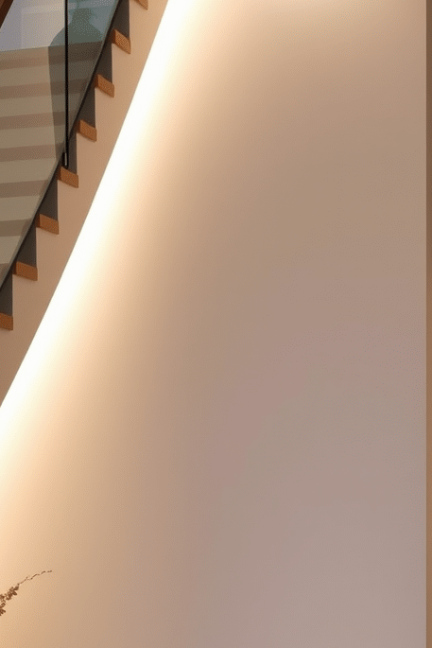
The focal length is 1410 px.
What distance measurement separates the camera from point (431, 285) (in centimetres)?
519

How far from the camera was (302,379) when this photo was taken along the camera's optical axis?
517 centimetres

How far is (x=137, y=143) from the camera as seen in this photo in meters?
5.53

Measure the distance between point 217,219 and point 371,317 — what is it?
705mm

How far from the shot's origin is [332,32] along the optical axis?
5.35m

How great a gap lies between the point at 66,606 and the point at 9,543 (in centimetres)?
34

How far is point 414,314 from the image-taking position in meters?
5.07

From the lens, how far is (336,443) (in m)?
5.09

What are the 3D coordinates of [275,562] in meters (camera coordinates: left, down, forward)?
(-0.22, 0.86, 5.09)

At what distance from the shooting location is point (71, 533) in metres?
5.33

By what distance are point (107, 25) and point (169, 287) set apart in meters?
1.00

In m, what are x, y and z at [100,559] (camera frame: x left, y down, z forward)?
(0.44, 0.89, 5.28)

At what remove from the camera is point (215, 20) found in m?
5.52

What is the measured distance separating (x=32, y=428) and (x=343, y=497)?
124 cm

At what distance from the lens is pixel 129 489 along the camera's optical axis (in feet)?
17.4

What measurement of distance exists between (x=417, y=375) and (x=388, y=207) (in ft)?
2.02

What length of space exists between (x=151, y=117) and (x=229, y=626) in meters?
1.97

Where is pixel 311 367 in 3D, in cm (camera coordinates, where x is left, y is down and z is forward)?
(-35, 16, 517)
